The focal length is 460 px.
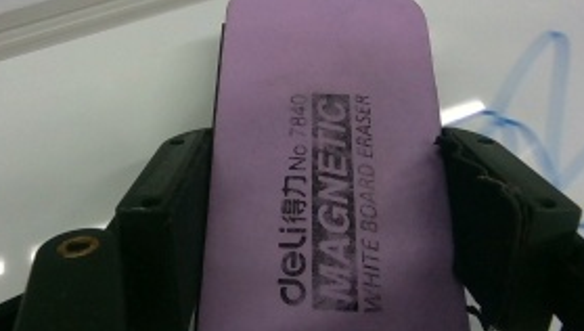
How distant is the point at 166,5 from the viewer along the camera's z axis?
0.146 metres

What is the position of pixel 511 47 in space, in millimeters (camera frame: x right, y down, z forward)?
(70, -38, 145)

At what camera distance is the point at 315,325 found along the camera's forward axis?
3.01 inches

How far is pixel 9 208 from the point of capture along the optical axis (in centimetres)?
11.9

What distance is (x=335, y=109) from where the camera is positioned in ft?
0.301

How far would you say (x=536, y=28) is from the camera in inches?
5.82

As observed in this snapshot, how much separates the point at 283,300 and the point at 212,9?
10.4 centimetres

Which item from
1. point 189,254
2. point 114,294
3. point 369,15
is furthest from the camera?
point 369,15

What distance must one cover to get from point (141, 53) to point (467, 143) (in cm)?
10.1

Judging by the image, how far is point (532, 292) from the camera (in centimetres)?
6.9

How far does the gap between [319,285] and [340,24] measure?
0.056 m

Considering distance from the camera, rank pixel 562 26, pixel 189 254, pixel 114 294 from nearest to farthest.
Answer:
pixel 114 294
pixel 189 254
pixel 562 26

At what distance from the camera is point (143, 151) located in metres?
0.126

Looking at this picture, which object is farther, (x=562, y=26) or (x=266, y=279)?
(x=562, y=26)

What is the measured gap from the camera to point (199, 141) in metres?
0.087

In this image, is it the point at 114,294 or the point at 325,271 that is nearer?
the point at 114,294

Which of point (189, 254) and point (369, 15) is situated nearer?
point (189, 254)

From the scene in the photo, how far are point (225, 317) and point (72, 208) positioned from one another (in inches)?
2.57

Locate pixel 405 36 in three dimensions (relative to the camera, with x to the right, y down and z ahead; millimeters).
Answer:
(25, -28, 99)

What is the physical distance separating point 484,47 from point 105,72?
0.389 ft

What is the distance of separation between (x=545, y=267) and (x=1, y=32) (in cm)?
15.9

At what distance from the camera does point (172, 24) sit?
14.4cm

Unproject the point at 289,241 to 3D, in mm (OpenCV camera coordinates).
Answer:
(0, 13, 81)
